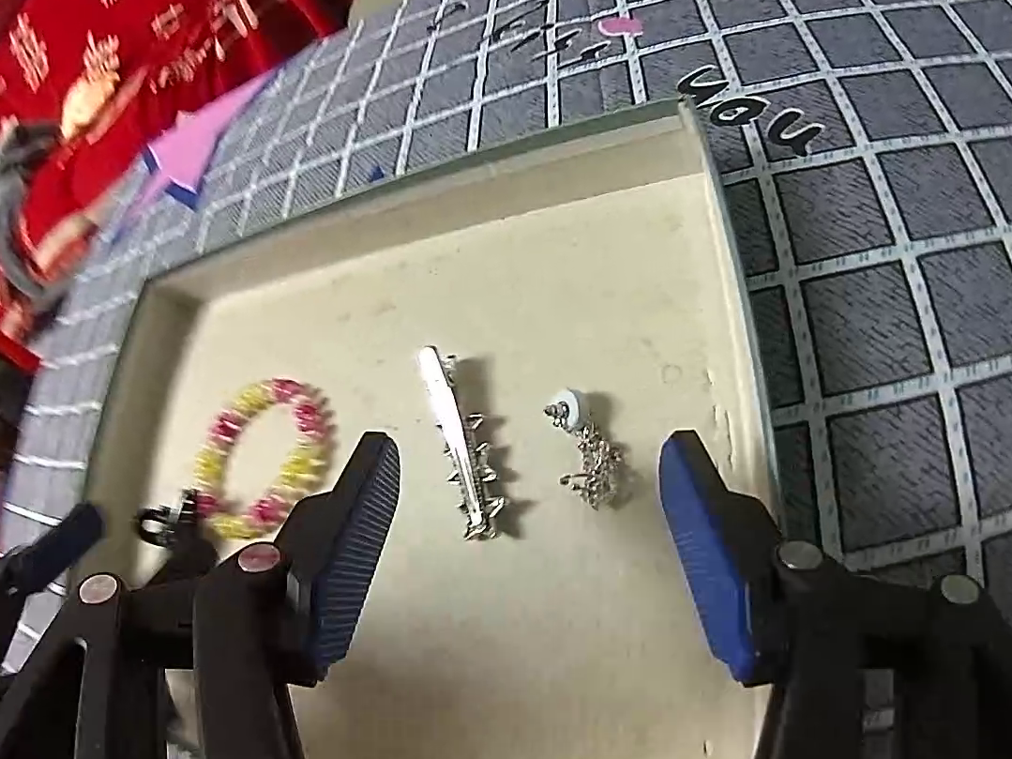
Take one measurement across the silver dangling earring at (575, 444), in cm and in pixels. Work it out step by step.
Physical span ≈ 3.3 cm
Endpoints: (549, 403), (611, 500)
Span in the image = √((611 − 549)² + (500 − 403)²) = 115 px
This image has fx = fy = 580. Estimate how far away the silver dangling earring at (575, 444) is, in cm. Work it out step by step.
Distance = focal length × physical span / span in the image = 580 × 3.3 / 115 = 16.6 cm
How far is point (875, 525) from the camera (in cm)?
11.9
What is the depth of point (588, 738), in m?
0.118
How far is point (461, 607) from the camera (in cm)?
15.0
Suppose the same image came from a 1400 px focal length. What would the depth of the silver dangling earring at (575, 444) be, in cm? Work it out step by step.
Distance = focal length × physical span / span in the image = 1400 × 3.3 / 115 = 40.2 cm
